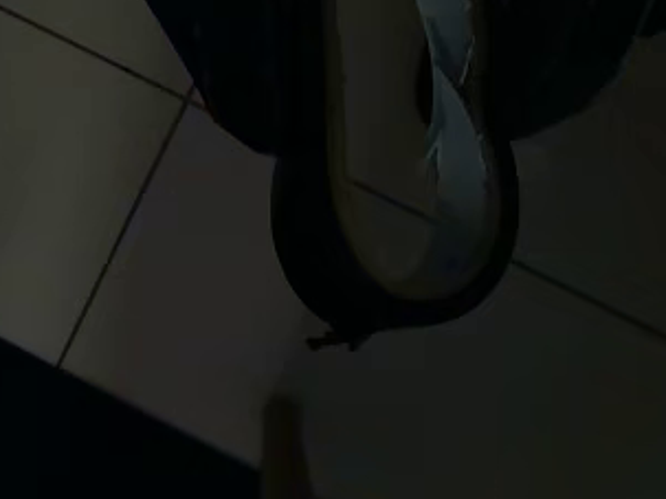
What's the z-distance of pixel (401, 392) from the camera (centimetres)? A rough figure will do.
The depth is 68 centimetres.
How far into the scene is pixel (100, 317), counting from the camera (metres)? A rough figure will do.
I'd say 0.69 metres.
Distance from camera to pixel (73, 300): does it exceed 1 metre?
no
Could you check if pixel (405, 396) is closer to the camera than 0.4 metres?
no
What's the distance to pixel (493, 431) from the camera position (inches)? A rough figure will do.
Somewhere near 27 inches.
